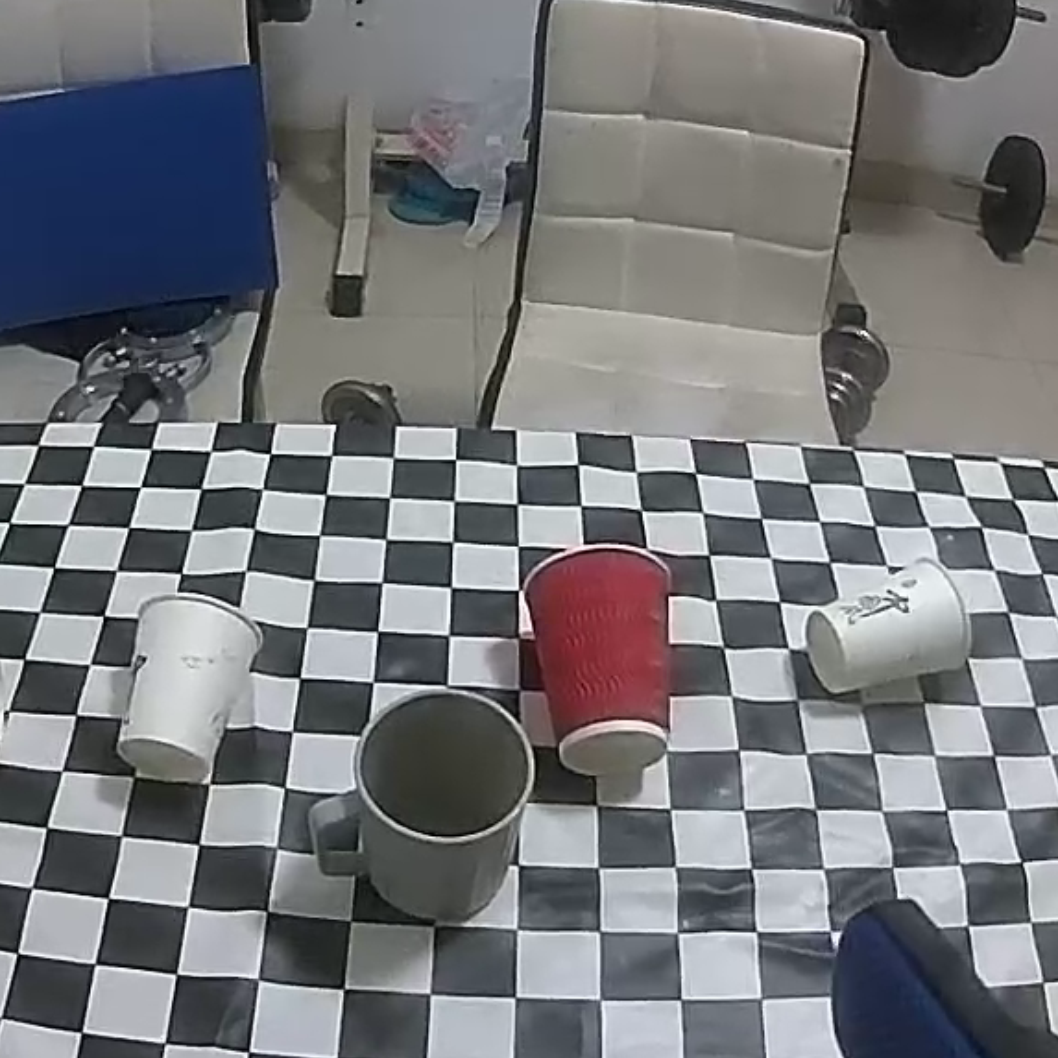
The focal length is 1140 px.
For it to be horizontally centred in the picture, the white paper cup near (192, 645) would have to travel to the right.
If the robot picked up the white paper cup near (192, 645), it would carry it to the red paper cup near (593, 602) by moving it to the right in the frame.
